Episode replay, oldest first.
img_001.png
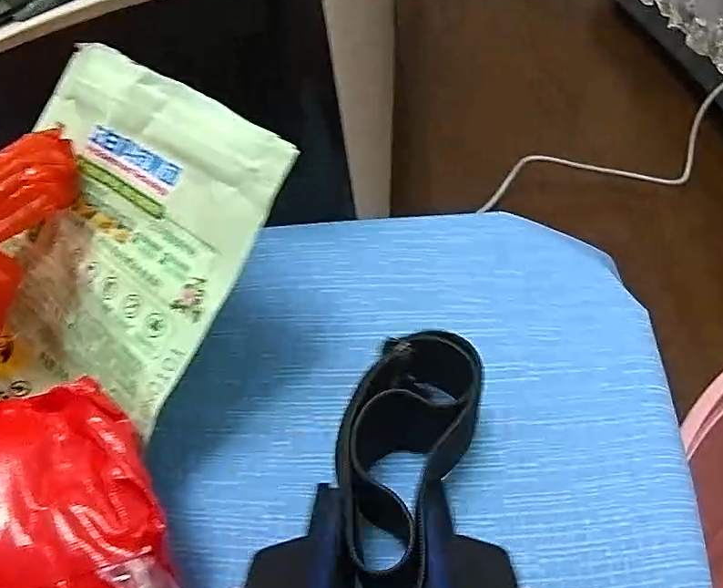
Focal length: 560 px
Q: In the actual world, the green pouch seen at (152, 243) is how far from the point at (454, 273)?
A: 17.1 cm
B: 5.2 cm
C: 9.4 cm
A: C
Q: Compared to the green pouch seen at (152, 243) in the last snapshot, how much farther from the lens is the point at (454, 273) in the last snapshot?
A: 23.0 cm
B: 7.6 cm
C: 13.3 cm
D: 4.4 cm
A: D
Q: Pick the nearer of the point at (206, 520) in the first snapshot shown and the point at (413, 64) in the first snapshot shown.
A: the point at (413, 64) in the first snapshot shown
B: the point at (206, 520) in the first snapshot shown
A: B
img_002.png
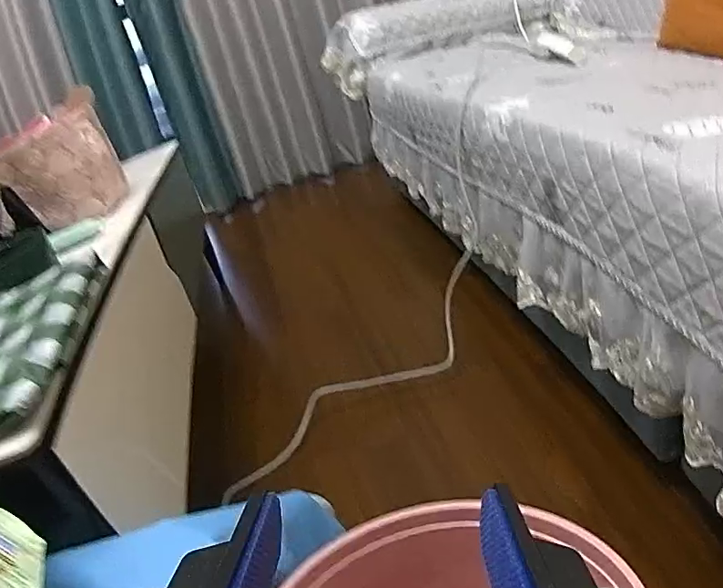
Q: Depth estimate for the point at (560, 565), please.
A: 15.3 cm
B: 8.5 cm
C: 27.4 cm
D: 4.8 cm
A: B
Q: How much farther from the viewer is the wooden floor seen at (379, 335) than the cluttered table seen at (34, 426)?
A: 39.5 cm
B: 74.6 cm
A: B
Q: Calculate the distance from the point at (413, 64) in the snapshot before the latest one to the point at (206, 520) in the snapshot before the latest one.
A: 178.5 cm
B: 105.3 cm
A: B
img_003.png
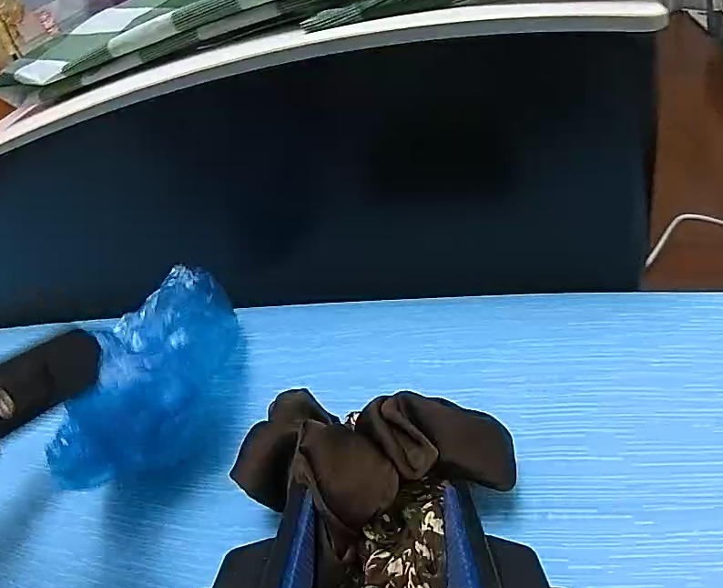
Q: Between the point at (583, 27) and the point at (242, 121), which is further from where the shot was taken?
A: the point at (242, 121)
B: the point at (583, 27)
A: A
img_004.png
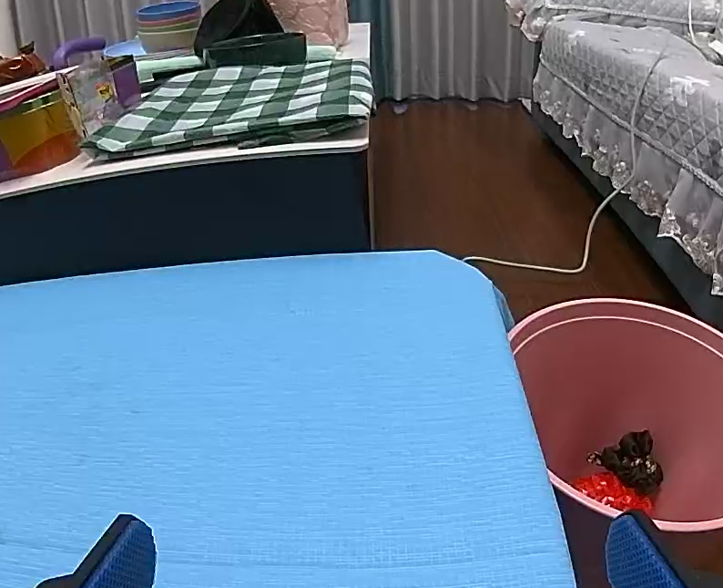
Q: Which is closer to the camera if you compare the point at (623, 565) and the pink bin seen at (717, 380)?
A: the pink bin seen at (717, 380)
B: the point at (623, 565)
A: B
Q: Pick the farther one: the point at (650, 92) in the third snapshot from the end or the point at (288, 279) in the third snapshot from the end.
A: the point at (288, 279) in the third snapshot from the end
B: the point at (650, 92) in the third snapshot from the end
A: A
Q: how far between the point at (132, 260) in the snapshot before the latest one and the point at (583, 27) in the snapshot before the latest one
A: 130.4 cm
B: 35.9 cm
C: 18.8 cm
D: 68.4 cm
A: C
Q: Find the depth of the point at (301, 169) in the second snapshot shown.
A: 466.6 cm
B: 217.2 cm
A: B
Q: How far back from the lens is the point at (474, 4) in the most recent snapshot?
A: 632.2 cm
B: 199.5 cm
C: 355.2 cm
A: B
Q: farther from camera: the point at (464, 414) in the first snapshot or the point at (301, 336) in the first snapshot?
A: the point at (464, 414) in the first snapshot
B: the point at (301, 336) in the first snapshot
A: B
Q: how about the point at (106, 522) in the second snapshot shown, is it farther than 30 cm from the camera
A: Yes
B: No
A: A
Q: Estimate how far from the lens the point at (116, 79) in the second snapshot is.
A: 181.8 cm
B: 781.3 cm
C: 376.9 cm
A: A
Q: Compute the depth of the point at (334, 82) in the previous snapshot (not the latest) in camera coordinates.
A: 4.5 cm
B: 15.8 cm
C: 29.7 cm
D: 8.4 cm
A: B
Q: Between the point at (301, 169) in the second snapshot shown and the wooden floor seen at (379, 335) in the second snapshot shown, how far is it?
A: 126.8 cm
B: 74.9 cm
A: A
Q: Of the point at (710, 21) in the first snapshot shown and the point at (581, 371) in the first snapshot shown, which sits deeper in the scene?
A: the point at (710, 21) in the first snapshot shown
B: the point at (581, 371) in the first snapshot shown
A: A
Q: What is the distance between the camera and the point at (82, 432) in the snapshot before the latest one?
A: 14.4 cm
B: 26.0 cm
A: A
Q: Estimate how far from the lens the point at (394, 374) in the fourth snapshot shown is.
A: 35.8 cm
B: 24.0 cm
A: A
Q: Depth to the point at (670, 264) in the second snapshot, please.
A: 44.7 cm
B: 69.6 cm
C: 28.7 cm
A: A
